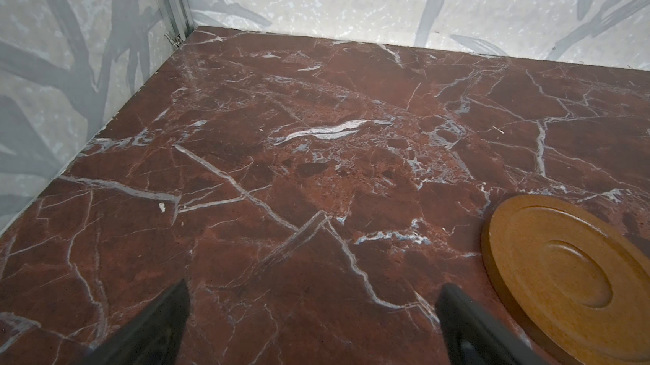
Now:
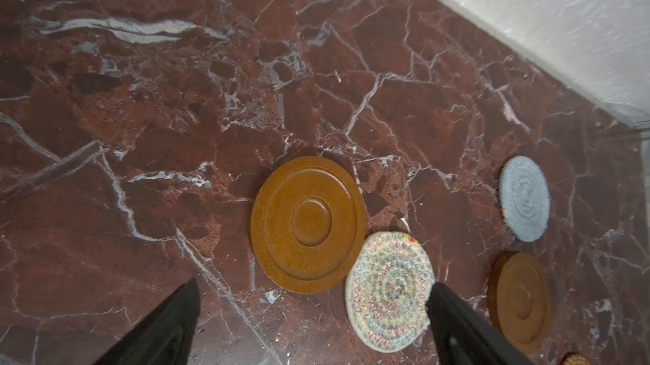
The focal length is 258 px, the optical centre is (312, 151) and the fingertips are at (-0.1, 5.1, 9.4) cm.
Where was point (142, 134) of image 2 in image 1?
[354, 200]
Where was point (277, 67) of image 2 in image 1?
[440, 133]
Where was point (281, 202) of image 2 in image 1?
[520, 249]
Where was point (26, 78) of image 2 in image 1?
[269, 173]
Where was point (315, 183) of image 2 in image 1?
[547, 224]
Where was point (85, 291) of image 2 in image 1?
out of view
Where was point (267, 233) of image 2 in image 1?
[526, 288]
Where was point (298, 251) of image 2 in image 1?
[585, 315]
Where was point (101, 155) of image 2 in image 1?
[327, 222]
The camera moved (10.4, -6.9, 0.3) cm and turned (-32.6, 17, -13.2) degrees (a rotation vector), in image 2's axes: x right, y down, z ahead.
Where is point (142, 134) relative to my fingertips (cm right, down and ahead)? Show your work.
In image 1: (354, 200)
Lens distortion: small
With the camera's turn undone = (354, 200) rotated by (32.6, -17, 13.2) degrees = (281, 47)
Disparity in x = 281 − 142 = 139 px
Pixels from centre = 281 − 312 = -31 px
Depth = (focal length × move right − pixels from centre × move ahead) / disparity = (258 × 10.4 − (-31) × 0.3) / 139 = (2683.2 − (-9.3)) / 139 = 2692.5 / 139 = 19.4 cm
Right of the camera = (x − centre x) × depth / focal length = (142 − 312) × 19.4 / 258 = -12.8 cm
Down from the camera = (y − centre y) × depth / focal length = (134 − 151) × 19.4 / 258 = -1.3 cm
Offset = (right, down, depth) − fingertips = (-12.8, -1.3, 19.4) − (-0.1, 5.1, 9.4) = (-12.7, -6.4, 10.0) cm
Between the fingers? no
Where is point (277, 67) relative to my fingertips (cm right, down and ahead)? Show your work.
In image 1: (440, 133)
Lens distortion: small
With the camera's turn undone = (440, 133) rotated by (32.6, -17, 13.2) degrees = (387, -1)
Disparity in x = 387 − 277 = 110 px
Pixels from centre = 387 − 312 = 75 px
Depth = (focal length × move right − pixels from centre × move ahead) / disparity = (258 × 10.4 − 75 × 0.3) / 110 = (2683.2 − 22.5) / 110 = 2660.7 / 110 = 24.2 cm
Right of the camera ≈ -3.3 cm
Down from the camera ≈ -7.4 cm
Offset = (right, down, depth) − fingertips = (-3.3, -7.4, 24.2) − (-0.1, 5.1, 9.4) = (-3.2, -12.5, 14.8) cm
Between the fingers? no
